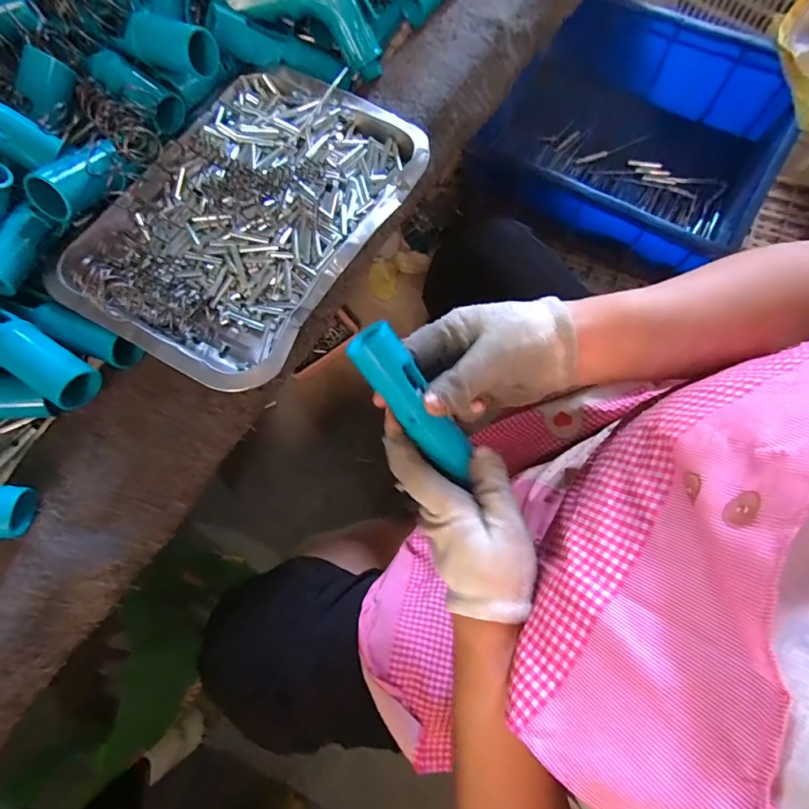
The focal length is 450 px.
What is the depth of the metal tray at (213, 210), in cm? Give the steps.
Edge pixels: (338, 89), (145, 353)
Real size ≈ 24.3 cm
Size in pixels = √((338 − 145)² + (353 − 89)²) = 327 px
Depth = focal length × real size / size in pixels = 450 × 24.3 / 327 = 33.4 cm
